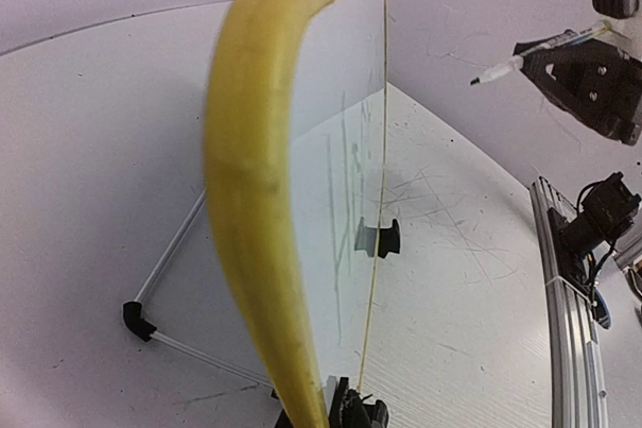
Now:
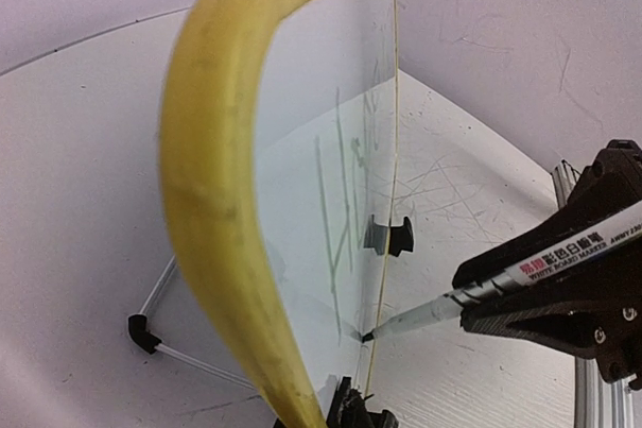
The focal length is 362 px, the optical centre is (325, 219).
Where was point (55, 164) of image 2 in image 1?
[50, 148]
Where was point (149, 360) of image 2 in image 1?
[143, 348]
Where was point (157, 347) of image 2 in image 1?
[152, 335]
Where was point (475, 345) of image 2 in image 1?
[458, 346]
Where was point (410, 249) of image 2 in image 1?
[396, 251]
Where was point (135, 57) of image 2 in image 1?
[131, 50]
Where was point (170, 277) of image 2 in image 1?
[165, 267]
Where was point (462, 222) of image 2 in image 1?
[444, 229]
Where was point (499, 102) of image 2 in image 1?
[481, 117]
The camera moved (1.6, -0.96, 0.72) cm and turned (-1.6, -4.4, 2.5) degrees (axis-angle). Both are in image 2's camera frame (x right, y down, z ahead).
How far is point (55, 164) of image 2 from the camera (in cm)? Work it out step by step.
In image 1: (50, 148)
Lens distortion: too large to triangulate
Depth by eye ~ 24.2 cm
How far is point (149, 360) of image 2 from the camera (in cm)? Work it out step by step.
In image 1: (143, 348)
Lens distortion: too large to triangulate
Depth by eye ~ 18.6 cm
